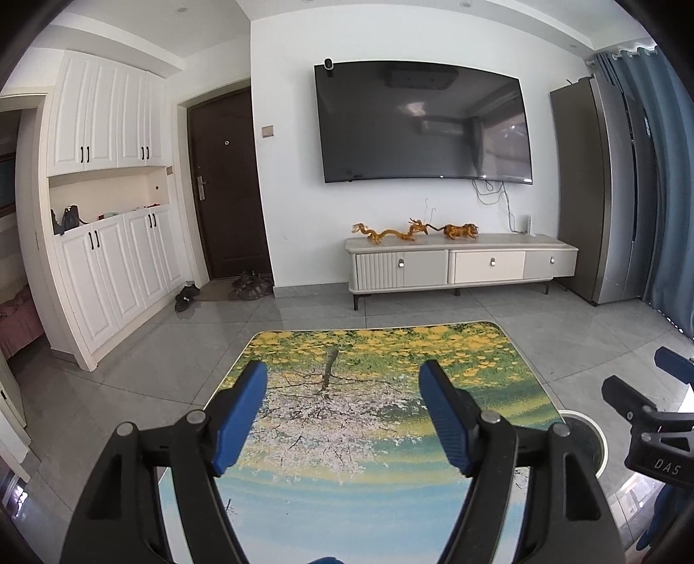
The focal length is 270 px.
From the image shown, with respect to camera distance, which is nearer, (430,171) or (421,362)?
(421,362)

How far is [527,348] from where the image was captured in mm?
1132

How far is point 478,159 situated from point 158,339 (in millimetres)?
2604

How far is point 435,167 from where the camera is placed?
1.582 meters

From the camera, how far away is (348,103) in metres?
1.434

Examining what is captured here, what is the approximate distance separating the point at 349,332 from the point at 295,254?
4.636ft

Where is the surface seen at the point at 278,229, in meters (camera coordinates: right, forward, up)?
(-0.474, 1.866, 0.457)

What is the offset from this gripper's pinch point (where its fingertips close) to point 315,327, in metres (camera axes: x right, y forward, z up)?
(-0.163, 1.439, -0.174)

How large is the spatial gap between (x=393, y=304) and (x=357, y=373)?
52.54 inches

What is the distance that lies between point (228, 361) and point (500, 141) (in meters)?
2.287

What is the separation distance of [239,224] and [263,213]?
0.787 m

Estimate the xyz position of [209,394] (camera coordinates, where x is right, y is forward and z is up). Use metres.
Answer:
(-0.617, 1.053, -0.469)

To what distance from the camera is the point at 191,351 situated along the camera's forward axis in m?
1.402

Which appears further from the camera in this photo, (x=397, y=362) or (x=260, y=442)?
(x=397, y=362)

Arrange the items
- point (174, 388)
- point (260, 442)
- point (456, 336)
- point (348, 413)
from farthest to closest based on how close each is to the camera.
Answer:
point (174, 388) > point (456, 336) > point (348, 413) > point (260, 442)

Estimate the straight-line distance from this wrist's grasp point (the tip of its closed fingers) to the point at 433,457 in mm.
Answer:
266

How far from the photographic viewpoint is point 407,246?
156.6 centimetres

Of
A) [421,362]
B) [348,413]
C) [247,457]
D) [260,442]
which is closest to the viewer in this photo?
[247,457]

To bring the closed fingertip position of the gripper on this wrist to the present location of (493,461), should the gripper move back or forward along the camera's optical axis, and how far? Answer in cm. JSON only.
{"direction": "back", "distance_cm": 7.7}

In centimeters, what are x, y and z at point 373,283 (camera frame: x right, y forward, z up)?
(18.6, 165.9, 5.6)

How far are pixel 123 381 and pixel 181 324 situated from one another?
2.361 feet

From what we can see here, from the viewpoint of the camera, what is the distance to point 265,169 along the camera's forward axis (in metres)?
1.704

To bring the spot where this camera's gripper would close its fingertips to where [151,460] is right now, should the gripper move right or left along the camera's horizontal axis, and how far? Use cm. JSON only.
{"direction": "left", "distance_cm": 6.3}

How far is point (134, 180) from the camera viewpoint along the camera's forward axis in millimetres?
1815

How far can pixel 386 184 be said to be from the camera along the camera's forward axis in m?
1.678

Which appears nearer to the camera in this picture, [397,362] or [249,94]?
[397,362]

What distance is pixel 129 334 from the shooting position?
1.596 metres
